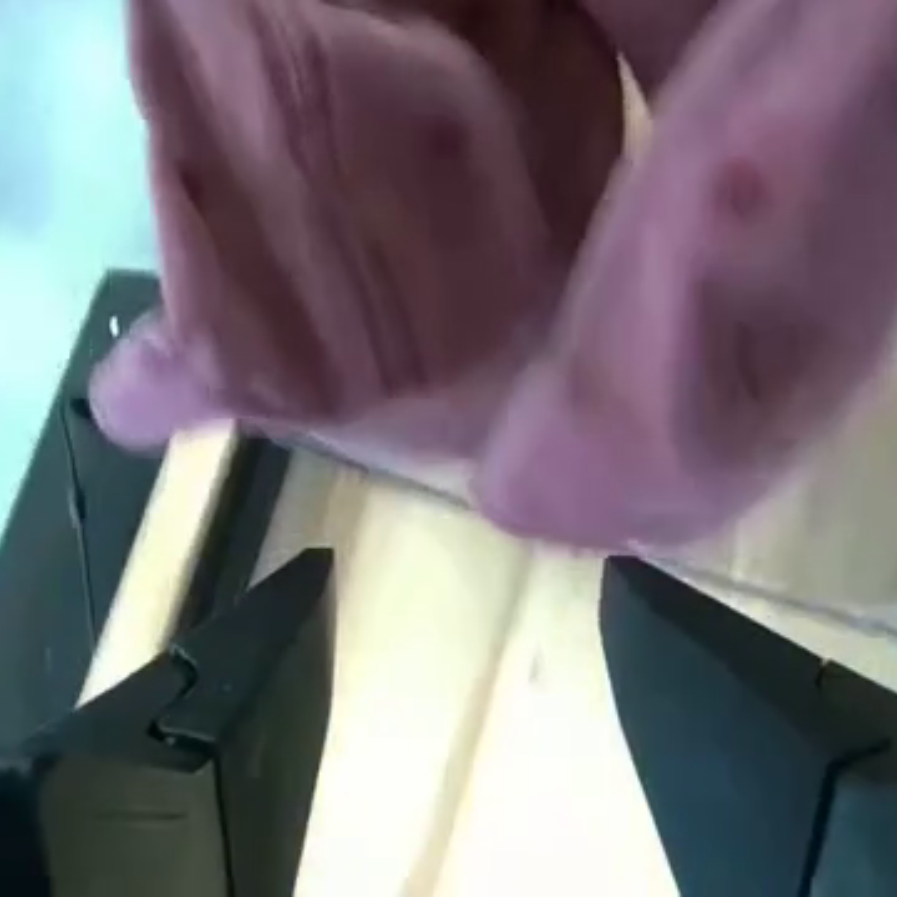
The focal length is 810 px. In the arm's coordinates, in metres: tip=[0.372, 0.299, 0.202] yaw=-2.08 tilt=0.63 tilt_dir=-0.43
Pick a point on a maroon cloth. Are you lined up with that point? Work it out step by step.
Maroon cloth: pixel (384, 133)
Spot straight below the gripper: (475, 651)
Gap right in the image ≈ -0.017 m
Gap up in the image ≈ 0.087 m
Image right, in the arm's axes = (cos(yaw), sin(yaw)) = (cos(-2.08), sin(-2.08)) = (-0.487, -0.873)
Image up, in the arm's axes = (-sin(yaw), cos(yaw)) = (0.873, -0.487)
Move = gap right · image right + gap up · image up = -0.017 · (-0.487, -0.873) + 0.087 · (0.873, -0.487) = (0.084, -0.028) m
Target = tip + move = (0.372, 0.299) + (0.084, -0.028) = (0.456, 0.271) m
Length of the move = √(0.084² + (-0.028)²) = 0.089 m
Lined up (within 0.02 m)? 0.089 ≥ 0.02, so no
